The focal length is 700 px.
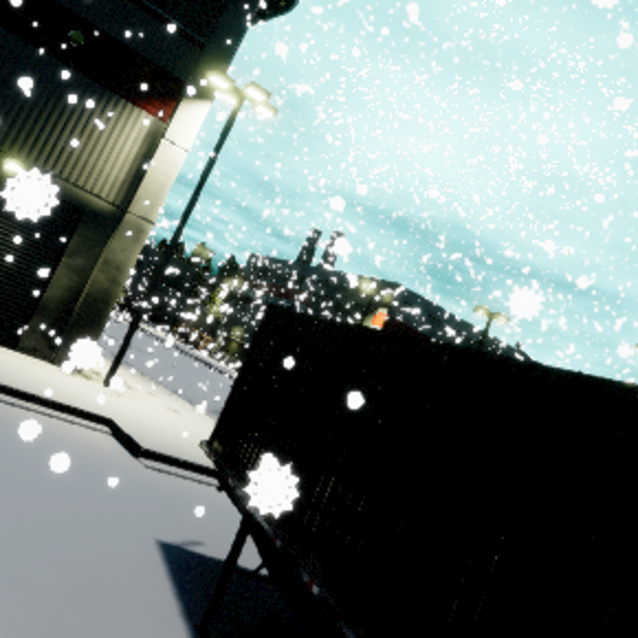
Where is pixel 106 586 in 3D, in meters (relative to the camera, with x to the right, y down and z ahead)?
(-2.34, 2.83, 8.30)

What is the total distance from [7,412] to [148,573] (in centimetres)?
643

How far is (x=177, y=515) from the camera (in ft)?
40.1

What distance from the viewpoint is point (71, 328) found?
2085 centimetres

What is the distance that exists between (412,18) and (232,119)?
39.3 feet

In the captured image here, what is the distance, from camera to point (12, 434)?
41.7 ft

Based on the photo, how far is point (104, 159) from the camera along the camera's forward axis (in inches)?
809

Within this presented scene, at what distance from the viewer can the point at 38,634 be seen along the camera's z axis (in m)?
6.70

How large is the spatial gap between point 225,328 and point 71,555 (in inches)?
2424

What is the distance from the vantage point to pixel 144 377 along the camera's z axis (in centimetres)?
2761

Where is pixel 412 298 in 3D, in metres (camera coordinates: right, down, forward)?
(6.98, -1.95, 53.46)

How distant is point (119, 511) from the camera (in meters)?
11.1

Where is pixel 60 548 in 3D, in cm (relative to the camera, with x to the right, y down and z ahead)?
(-303, 258, 877)

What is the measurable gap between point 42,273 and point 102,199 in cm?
1335

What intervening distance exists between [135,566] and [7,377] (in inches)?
332

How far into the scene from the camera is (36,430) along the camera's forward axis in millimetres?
5838

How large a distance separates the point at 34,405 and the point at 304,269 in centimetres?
4796

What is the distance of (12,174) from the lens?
1927cm
